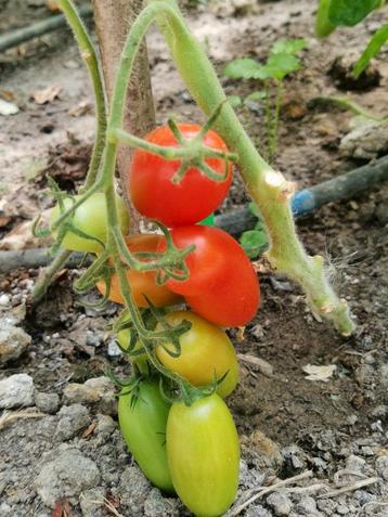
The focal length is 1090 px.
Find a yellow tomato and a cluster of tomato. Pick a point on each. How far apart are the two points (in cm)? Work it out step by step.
Yellow tomato: pixel (202, 353), depth ≈ 60.8 cm
Cluster of tomato: pixel (204, 346), depth ≈ 61.0 cm
Offset in the image plane ≈ 0.4 cm
Depth offset = 61.0 - 60.8 = 0.2 cm
Straight-line distance = √(offset in the image plane² + depth offset²) = √(0.4² + 0.2²) = 0.4 cm
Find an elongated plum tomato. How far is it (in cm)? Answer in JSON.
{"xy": [204, 455], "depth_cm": 59.7}
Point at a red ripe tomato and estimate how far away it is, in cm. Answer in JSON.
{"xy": [217, 276], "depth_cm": 58.8}
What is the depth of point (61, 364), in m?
0.76
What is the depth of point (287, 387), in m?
0.73
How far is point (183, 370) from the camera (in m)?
0.61
